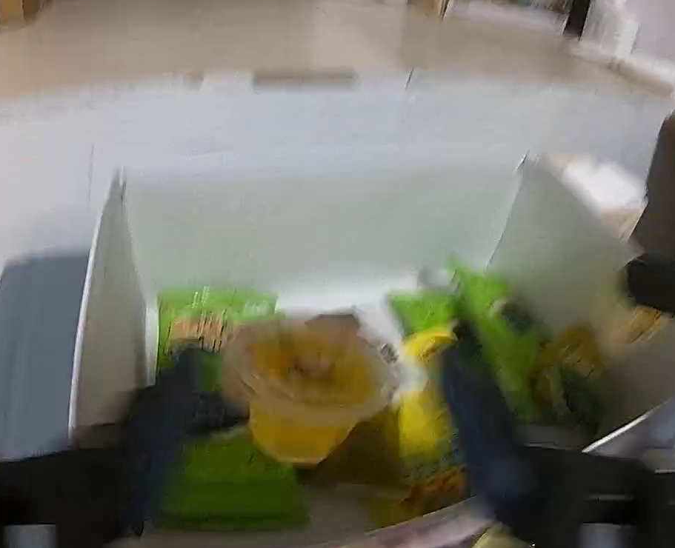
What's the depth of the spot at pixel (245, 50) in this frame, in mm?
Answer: Approximately 374 millimetres.
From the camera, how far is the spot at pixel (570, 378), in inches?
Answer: 10.1 inches, roughly.
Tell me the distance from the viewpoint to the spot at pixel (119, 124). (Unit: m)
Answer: Estimated at 0.309 metres.
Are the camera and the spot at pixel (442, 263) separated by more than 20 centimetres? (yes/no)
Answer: yes
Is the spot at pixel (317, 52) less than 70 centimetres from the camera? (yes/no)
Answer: yes
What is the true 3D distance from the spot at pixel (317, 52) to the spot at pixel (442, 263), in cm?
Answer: ~22.4 centimetres
